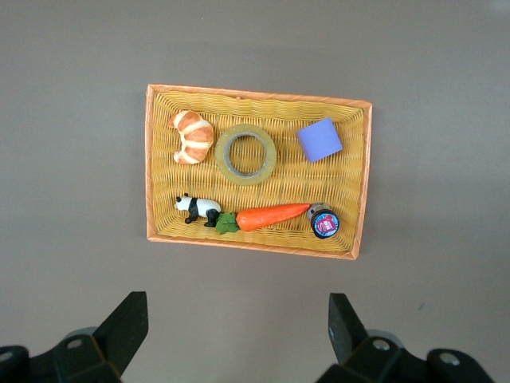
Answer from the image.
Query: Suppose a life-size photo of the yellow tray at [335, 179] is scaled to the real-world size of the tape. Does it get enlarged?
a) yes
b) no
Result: b) no
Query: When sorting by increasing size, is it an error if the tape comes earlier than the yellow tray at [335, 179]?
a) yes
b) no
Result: b) no
